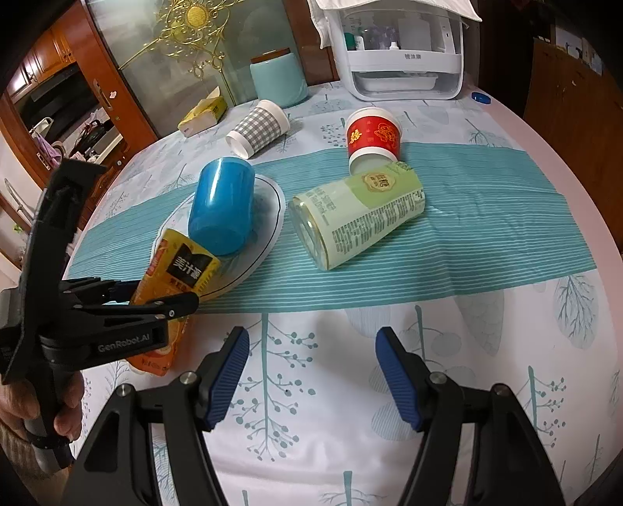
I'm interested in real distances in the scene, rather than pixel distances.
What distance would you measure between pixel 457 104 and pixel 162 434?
0.694 metres

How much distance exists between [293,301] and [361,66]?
40.7 cm

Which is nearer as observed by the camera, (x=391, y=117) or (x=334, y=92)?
(x=391, y=117)

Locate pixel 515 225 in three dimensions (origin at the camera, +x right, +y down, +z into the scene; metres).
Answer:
(0.222, -0.047, 0.187)

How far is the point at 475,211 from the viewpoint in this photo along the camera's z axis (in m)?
0.206

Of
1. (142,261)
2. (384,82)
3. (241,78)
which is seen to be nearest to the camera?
(142,261)

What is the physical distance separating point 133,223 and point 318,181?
1.123 feet

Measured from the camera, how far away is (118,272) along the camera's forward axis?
0.285m

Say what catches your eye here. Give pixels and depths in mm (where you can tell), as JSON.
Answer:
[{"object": "tissue box", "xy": [205, 115], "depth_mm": 446}, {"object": "teal jar", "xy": [278, 80], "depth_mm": 370}, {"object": "white appliance", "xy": [397, 51]}, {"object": "clear green-label cup", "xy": [358, 214]}, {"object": "checked paper cup", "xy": [259, 127], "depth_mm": 302}, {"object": "blue cup", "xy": [222, 210], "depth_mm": 208}]

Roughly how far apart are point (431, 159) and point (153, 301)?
33.8 centimetres

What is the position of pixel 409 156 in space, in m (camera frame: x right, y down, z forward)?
(0.125, -0.145, 0.267)

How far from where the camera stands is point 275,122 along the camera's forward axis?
12.18 inches

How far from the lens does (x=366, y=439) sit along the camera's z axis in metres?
0.134

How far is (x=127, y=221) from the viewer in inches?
14.00

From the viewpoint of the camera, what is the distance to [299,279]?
210mm

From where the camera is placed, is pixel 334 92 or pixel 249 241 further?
pixel 334 92

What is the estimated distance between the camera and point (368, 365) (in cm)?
16.3

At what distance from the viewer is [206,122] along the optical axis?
46.4cm
